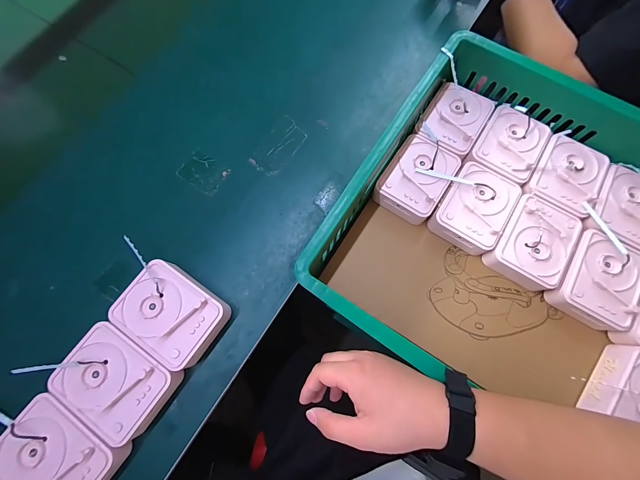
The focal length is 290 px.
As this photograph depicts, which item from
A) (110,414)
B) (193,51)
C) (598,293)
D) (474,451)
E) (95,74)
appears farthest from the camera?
(95,74)

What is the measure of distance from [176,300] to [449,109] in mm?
520

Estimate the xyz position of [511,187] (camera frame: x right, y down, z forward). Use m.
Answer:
(0.300, -0.083, 0.458)

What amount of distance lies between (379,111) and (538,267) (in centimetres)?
35.3

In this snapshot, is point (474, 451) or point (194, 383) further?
point (194, 383)

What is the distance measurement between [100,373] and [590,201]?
72.0 centimetres

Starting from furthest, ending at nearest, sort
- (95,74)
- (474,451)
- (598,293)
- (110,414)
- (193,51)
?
(95,74)
(193,51)
(598,293)
(110,414)
(474,451)

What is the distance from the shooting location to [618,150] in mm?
456

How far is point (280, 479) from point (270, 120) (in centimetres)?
58.7

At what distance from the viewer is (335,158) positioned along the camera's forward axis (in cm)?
48.3

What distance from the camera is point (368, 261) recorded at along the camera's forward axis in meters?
0.473

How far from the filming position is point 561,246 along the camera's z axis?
43.3 cm

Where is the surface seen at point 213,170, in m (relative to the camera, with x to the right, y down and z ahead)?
(-0.172, -0.112, 0.470)

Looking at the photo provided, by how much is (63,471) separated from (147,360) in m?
0.136

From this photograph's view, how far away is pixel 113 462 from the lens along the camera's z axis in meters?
0.343

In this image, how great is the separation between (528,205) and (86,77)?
0.854 meters

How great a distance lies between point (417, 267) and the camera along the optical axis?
468 millimetres

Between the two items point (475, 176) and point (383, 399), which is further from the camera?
point (475, 176)

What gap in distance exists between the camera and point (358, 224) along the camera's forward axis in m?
0.488

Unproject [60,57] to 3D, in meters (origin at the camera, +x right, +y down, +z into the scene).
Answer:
(-0.478, -0.335, 0.539)

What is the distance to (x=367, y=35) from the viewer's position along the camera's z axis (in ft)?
1.835

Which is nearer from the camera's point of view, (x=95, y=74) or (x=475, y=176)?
(x=475, y=176)

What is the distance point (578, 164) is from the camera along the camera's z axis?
0.466 metres
